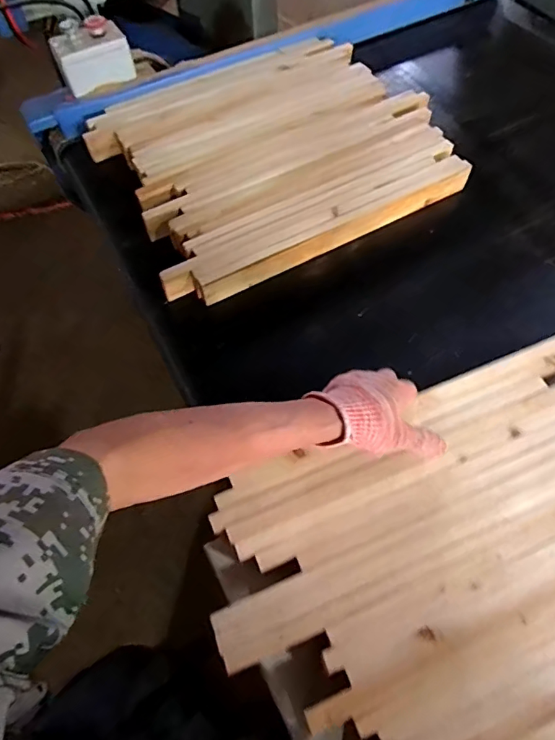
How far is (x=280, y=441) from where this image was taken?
1.483 ft

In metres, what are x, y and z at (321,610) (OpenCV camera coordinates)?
(0.044, 0.241, 0.475)

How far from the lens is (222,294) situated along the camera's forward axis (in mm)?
727

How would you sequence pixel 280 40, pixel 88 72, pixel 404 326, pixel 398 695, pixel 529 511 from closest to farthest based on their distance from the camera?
pixel 398 695 → pixel 529 511 → pixel 404 326 → pixel 88 72 → pixel 280 40

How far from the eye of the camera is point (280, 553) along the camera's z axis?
19.95 inches

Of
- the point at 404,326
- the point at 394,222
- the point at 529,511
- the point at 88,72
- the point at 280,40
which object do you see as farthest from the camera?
the point at 280,40

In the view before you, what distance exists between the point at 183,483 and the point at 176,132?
711 millimetres

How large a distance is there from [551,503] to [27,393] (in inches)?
71.93

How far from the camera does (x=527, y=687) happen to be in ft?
1.438

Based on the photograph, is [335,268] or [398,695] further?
[335,268]

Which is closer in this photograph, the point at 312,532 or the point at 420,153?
the point at 312,532

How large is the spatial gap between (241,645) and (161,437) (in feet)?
0.769

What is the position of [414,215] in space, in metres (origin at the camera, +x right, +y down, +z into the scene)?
(0.233, -0.263, 0.813)

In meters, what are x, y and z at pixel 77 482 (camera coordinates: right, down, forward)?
(-0.141, 0.079, 0.337)

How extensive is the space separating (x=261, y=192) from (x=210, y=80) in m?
0.337

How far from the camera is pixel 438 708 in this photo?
43.4cm

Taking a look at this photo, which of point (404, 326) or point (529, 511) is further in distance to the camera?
point (404, 326)

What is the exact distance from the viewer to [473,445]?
553 mm

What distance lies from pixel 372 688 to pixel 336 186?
69.4 cm

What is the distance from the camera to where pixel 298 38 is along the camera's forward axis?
40.29 inches

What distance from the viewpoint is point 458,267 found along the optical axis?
2.509 feet

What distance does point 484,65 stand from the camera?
102.4 cm

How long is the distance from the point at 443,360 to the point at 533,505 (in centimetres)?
23.0
